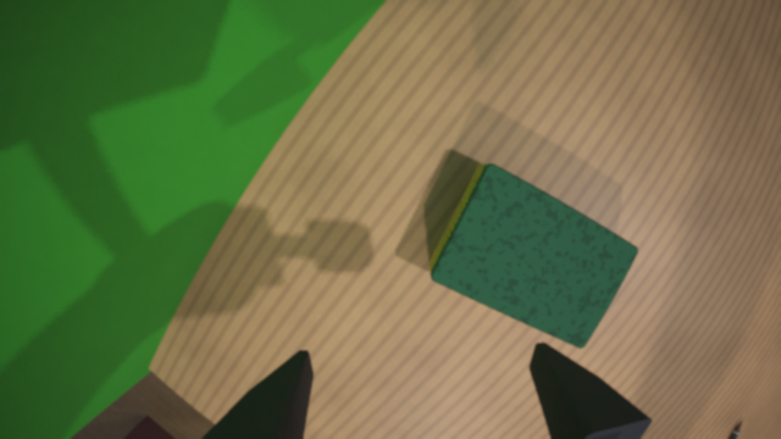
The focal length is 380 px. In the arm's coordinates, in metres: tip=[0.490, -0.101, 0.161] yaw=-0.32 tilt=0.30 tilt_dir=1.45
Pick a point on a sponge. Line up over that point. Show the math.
Sponge: at (531, 256)
Where the gripper would land: (420, 278)
Gap right in the image: about 0.058 m
Gap up in the image: about 0.020 m
Image right, in the arm's axes = (cos(yaw), sin(yaw)) = (cos(-0.32), sin(-0.32)) = (0.949, -0.315)
Image up, in the arm's axes = (-sin(yaw), cos(yaw)) = (0.315, 0.949)
Move = gap right * image right + gap up * image up = 0.058 * (0.949, -0.315) + 0.020 * (0.315, 0.949) = (0.061, 0.001) m
New position = tip + move = (0.490, -0.101) + (0.061, 0.001) = (0.551, -0.100) m
Length of the move = sqrt(0.061^2 + 0.001^2) = 0.061 m
Lined up already (within 0.02 m)? 0.061 >= 0.02, so no
